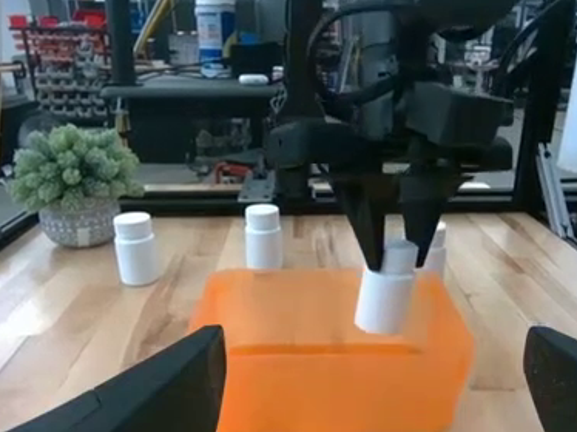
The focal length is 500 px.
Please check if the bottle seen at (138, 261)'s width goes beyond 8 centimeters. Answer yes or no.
no
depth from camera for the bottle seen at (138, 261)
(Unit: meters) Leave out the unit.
0.551
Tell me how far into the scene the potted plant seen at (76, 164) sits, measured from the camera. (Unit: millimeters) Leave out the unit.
604
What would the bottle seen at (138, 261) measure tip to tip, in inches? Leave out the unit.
3.1
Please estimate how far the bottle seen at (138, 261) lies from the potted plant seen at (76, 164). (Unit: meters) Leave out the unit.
0.162
